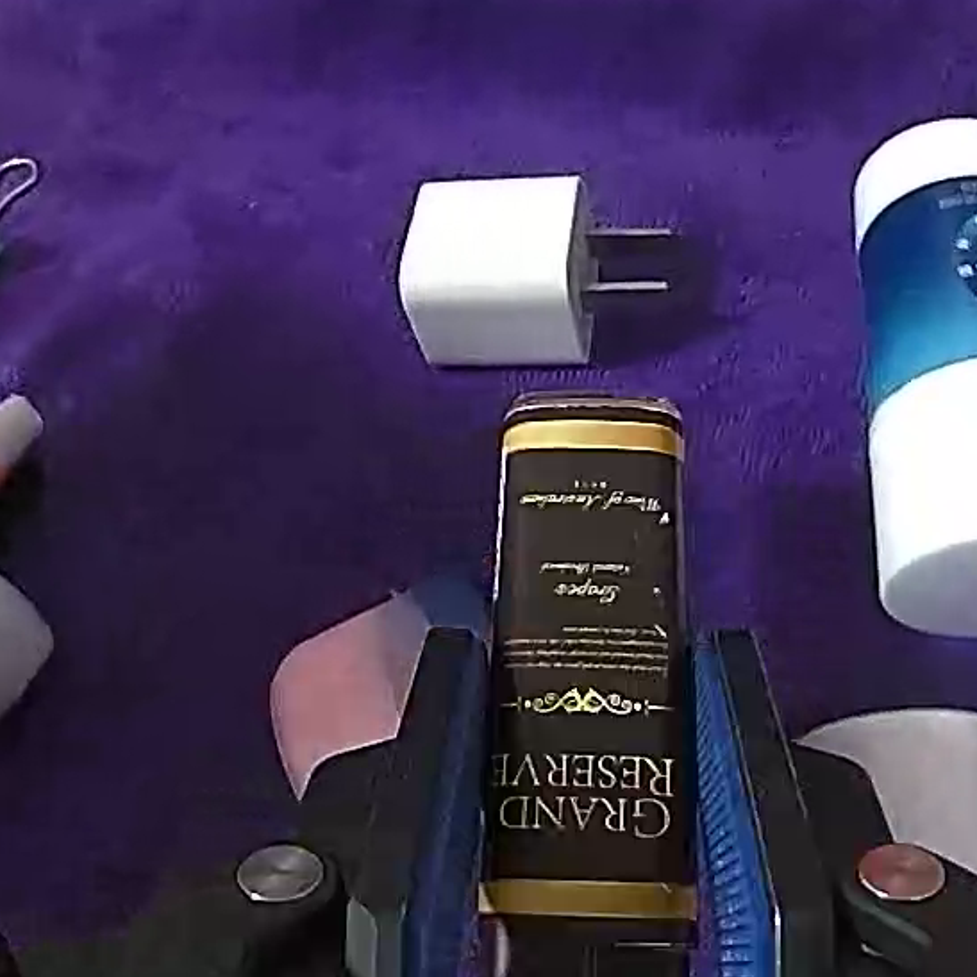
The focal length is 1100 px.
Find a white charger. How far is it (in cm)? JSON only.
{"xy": [495, 272], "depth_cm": 17.7}
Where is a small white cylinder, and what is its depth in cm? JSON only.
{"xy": [926, 756], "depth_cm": 12.0}
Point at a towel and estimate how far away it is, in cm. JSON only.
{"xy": [209, 167], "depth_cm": 24.4}
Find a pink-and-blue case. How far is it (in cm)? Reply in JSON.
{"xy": [354, 688], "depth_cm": 14.5}
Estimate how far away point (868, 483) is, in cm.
17.1
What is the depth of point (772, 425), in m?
0.18
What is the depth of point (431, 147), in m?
0.23
